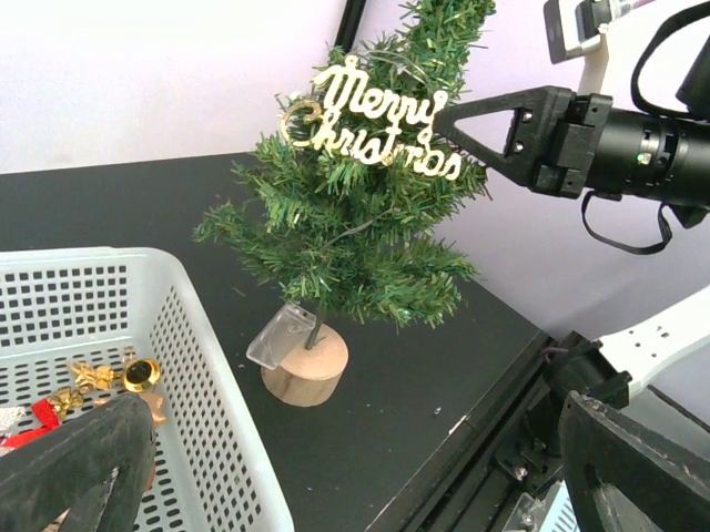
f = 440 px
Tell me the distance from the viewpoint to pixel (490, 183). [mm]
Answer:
849 mm.
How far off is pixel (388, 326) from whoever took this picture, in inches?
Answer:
Depth: 25.9 in.
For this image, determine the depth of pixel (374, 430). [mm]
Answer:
Looks like 506 mm.
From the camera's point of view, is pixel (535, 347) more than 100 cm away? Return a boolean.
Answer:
false
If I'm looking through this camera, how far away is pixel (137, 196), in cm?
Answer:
I'd say 70.4 cm.
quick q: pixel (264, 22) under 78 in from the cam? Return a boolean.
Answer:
true
